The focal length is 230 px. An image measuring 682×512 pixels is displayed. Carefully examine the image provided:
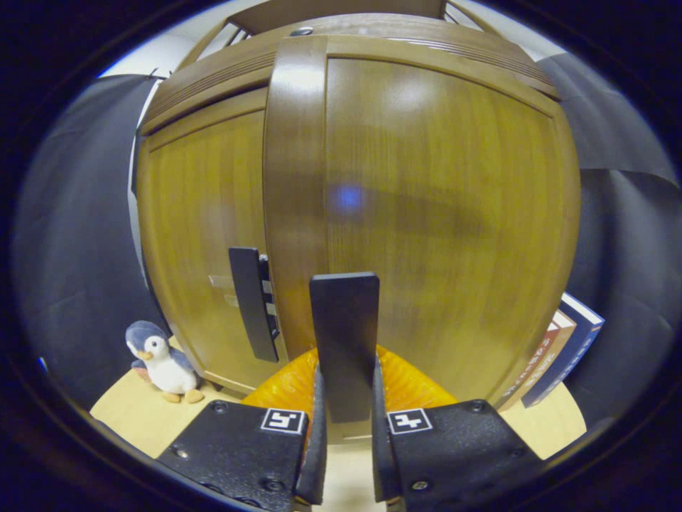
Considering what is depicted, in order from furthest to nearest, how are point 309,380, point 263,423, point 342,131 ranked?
point 342,131, point 309,380, point 263,423

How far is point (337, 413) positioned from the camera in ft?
0.376

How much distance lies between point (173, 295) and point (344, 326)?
316mm

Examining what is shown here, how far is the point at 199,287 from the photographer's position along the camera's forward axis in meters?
0.257

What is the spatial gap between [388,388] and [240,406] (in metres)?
0.065

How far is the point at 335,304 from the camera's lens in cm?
10.0

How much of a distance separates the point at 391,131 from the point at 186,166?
0.232m

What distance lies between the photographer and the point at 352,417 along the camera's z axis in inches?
4.58

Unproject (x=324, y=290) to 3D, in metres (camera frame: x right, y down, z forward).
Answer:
(-0.007, 0.017, 0.099)

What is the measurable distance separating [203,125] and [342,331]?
0.280 metres

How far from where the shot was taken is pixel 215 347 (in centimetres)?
29.7

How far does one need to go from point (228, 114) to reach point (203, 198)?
0.364ft

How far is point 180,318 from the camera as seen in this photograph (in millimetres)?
292

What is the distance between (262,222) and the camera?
0.694ft

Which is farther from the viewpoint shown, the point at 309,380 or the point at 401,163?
the point at 401,163

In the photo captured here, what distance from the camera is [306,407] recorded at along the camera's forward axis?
73 millimetres

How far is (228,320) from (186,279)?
87 mm

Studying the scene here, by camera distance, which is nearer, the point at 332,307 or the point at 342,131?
the point at 332,307

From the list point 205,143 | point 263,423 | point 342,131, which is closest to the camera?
point 263,423

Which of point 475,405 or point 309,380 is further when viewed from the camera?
point 309,380

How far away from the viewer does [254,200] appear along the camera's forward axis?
0.675 ft

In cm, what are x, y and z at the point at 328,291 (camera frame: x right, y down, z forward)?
(-0.6, 1.8, 9.9)

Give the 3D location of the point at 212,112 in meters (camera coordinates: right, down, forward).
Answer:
(-0.150, -0.189, 0.178)
